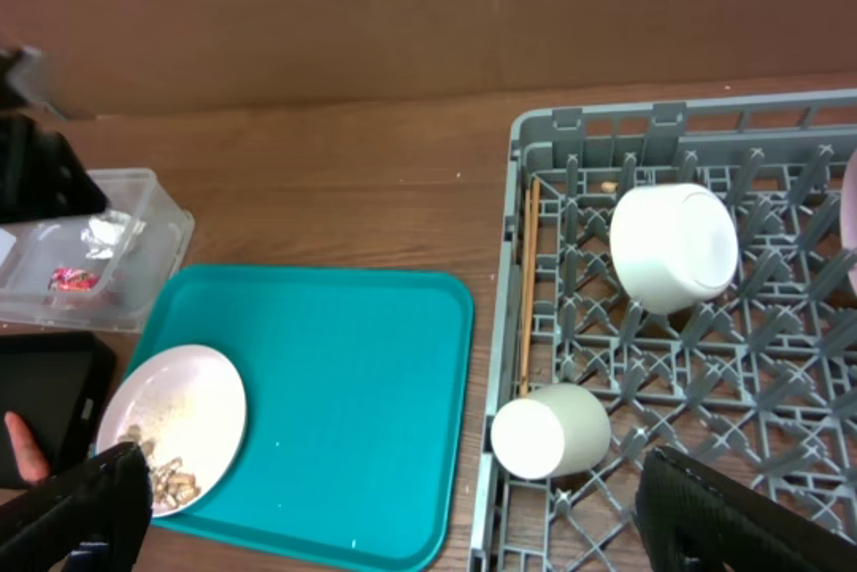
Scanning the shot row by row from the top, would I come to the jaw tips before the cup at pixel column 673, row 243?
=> No.
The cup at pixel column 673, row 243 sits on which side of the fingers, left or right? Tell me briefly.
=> Going by the photo, right.
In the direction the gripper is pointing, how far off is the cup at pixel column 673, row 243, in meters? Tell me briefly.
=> That'd be 0.32 m.
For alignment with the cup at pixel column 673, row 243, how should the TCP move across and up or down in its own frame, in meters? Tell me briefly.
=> Go 0.23 m to the right and 0.07 m down.
